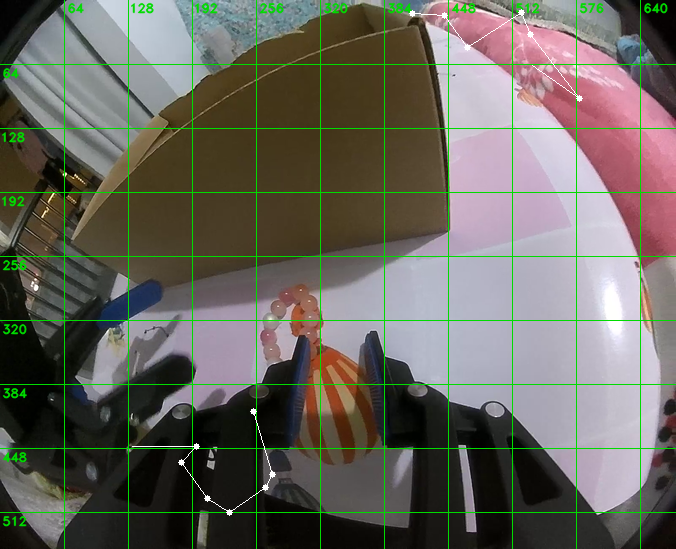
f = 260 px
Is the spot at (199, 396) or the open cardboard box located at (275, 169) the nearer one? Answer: Closer: the open cardboard box located at (275, 169)
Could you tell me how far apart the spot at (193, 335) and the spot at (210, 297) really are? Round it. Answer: Estimated: 4 centimetres.
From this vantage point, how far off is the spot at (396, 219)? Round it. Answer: It's roughly 13 centimetres from the lens.
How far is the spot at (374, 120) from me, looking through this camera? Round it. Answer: I'd say 8 centimetres.
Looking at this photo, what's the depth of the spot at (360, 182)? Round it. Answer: I'd estimate 11 centimetres.
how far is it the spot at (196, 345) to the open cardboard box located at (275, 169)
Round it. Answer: 15 centimetres or so.
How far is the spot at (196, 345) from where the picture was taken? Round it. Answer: Roughly 18 centimetres.
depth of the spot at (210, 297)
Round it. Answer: About 19 centimetres.
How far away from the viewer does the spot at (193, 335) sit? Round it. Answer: It's roughly 18 centimetres from the lens.
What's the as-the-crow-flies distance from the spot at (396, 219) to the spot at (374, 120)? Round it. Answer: 6 centimetres or so.
